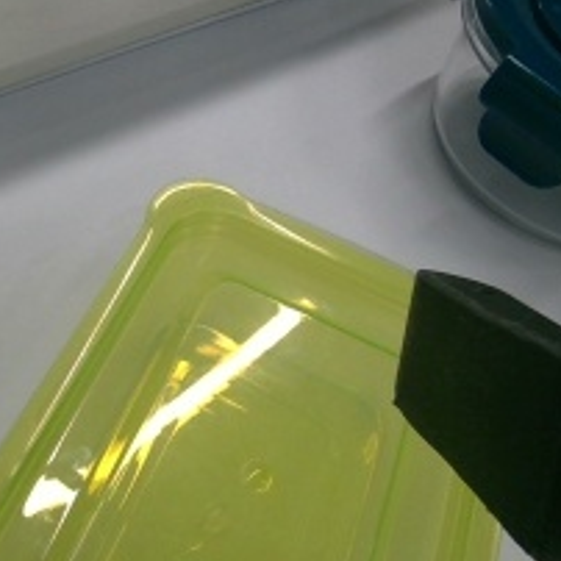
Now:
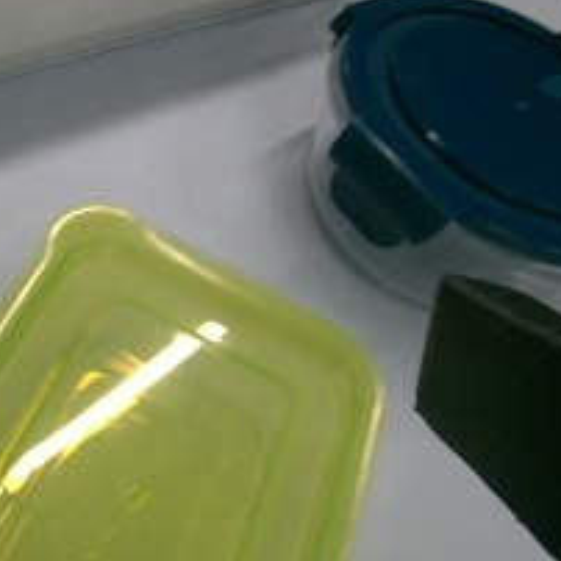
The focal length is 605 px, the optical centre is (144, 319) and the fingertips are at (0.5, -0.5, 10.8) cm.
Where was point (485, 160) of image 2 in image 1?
out of view
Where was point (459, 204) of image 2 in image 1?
out of view
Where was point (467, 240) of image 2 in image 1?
out of view
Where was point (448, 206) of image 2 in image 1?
out of view
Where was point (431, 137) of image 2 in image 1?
out of view
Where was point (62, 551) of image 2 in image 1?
[174, 540]
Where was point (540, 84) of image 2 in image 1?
out of view
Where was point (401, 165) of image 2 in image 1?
out of view
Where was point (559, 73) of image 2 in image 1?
out of view
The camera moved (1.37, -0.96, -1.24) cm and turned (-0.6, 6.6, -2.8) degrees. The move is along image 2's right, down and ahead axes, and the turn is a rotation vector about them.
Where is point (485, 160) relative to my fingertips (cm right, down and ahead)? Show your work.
In image 1: out of view, so can't triangulate
Depth ~ 21.3 cm
Right of the camera = (x - centre x) * depth / focal length = (485 - 144) * 21.3 / 605 = 12.0 cm
Down from the camera = (y - centre y) * depth / focal length = (160 - 319) * 21.3 / 605 = -5.6 cm
From the fingertips = (right, down, depth) - fingertips = (12.0, -5.6, 21.3) - (0.5, -0.5, 10.8) = (11.5, -5.1, 10.5) cm
Would the fingertips close on that exact spot? no
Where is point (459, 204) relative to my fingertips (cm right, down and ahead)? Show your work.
In image 1: out of view, so can't triangulate
Depth ~ 20.1 cm
Right of the camera = (x - centre x) * depth / focal length = (459 - 144) * 20.1 / 605 = 10.5 cm
Down from the camera = (y - centre y) * depth / focal length = (204 - 319) * 20.1 / 605 = -3.8 cm
From the fingertips = (right, down, depth) - fingertips = (10.5, -3.8, 20.1) - (0.5, -0.5, 10.8) = (10.0, -3.3, 9.3) cm
Would the fingertips close on that exact spot? no
